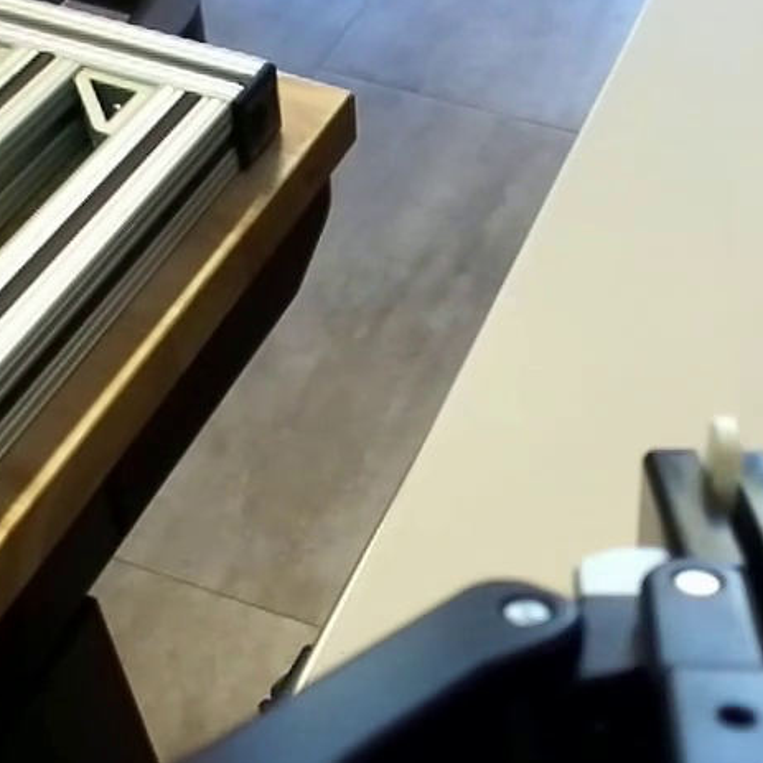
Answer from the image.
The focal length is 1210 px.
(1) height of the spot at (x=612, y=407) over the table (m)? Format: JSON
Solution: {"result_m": 0.000}
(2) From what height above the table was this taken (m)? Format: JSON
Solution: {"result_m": 0.262}
